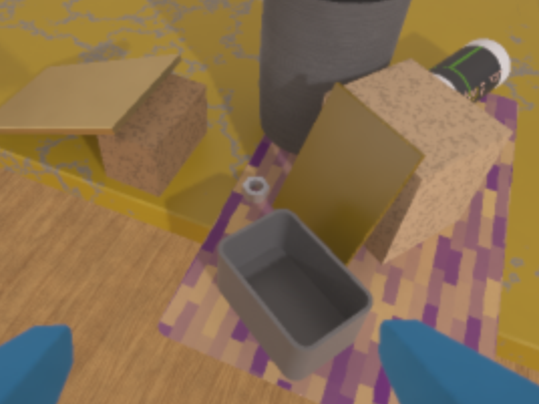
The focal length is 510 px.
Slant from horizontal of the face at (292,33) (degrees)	89
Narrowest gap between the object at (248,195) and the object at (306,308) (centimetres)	4.3
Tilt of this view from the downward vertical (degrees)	39
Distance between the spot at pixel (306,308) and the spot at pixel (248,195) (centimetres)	10.3
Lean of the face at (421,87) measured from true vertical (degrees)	90
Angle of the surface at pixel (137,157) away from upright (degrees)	0
